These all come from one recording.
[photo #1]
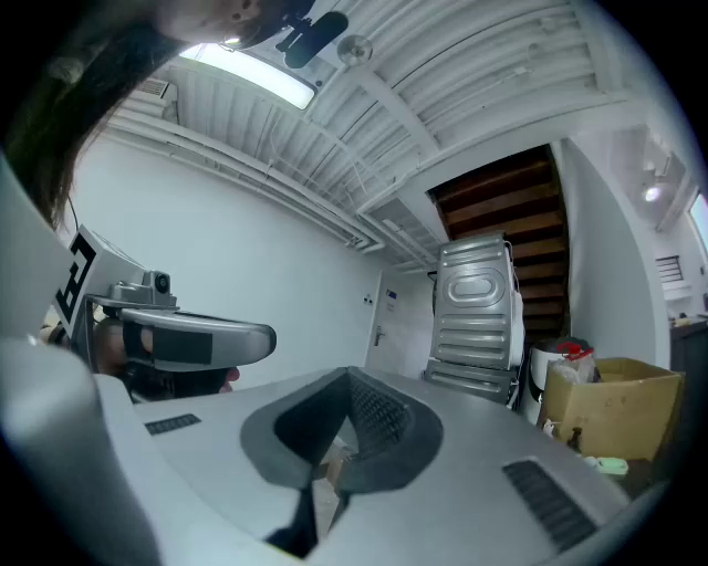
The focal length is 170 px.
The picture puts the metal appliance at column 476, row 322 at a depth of 80 centimetres.
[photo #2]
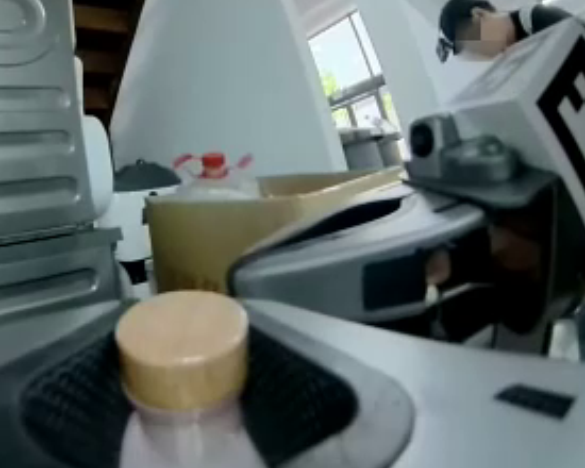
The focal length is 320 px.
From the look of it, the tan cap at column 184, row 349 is 8 centimetres from the camera.
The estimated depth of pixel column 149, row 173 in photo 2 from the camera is 125 centimetres.
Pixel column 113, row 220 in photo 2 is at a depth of 104 centimetres.
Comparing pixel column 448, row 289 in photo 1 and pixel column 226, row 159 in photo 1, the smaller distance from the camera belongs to pixel column 448, row 289 in photo 1.
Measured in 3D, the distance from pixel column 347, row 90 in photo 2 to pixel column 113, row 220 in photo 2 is 534 centimetres.
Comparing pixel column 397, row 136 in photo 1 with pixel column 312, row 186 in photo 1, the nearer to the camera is pixel column 397, row 136 in photo 1.
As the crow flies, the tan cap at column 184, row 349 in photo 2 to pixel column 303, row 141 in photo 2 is 112 centimetres.
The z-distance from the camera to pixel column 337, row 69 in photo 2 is 532 centimetres.
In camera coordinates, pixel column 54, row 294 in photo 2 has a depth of 46 centimetres.
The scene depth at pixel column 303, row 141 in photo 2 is 114 centimetres.
